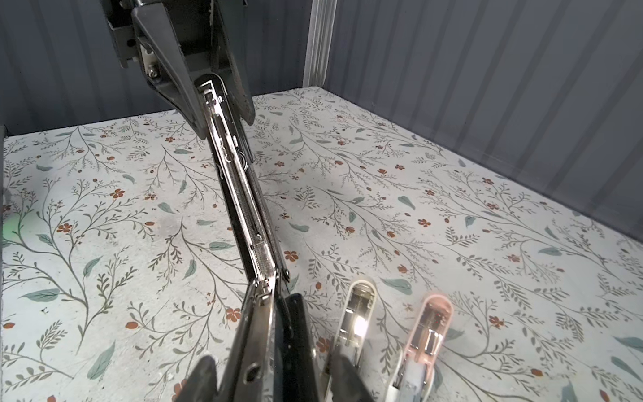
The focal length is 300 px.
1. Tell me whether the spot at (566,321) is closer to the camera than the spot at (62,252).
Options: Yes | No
No
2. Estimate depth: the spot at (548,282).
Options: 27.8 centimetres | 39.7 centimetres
39.7 centimetres
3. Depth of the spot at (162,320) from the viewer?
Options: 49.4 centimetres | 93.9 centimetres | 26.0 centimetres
26.0 centimetres
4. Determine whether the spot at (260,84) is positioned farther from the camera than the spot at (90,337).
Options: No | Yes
Yes
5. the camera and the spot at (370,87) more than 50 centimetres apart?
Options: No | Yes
Yes
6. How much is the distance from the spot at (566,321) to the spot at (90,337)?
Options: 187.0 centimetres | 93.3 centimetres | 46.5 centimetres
46.5 centimetres
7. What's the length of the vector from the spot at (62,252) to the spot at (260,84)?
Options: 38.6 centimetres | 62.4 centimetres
62.4 centimetres
